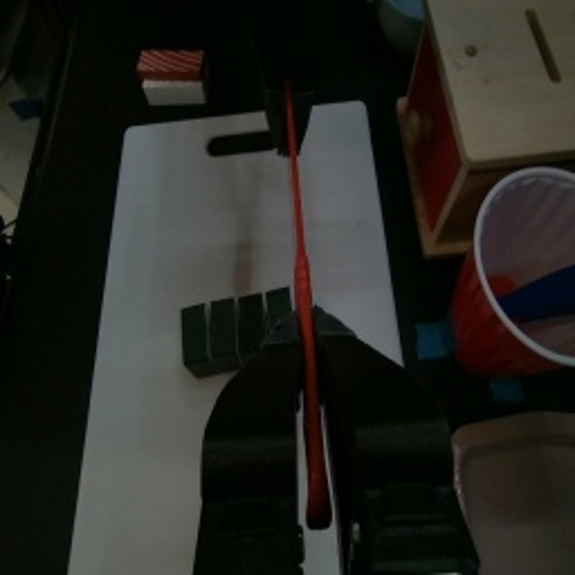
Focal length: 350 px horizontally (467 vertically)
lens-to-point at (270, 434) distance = 7.3 cm
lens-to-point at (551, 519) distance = 24.1 cm
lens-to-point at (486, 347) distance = 22.5 cm
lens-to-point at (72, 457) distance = 28.0 cm
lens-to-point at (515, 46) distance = 24.0 cm
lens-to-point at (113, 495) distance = 26.6 cm
